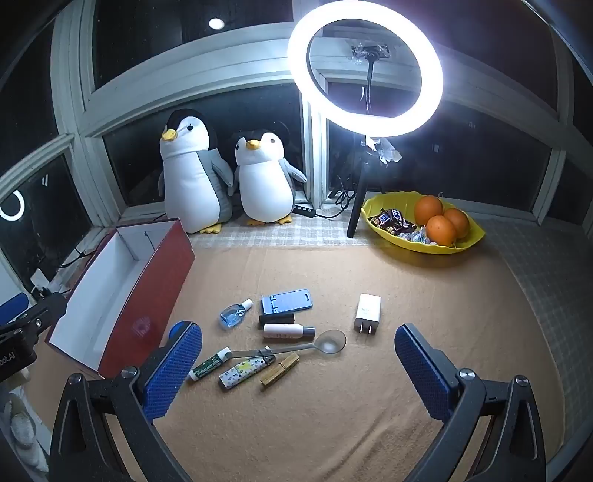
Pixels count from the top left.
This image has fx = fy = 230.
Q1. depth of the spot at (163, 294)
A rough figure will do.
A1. 13 inches

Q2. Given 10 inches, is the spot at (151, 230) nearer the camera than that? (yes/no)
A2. No

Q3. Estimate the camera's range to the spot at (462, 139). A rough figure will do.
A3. 17 inches

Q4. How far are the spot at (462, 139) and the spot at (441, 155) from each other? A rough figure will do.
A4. 3 inches

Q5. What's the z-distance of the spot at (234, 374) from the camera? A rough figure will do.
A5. 10 inches

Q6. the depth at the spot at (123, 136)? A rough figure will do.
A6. 19 inches

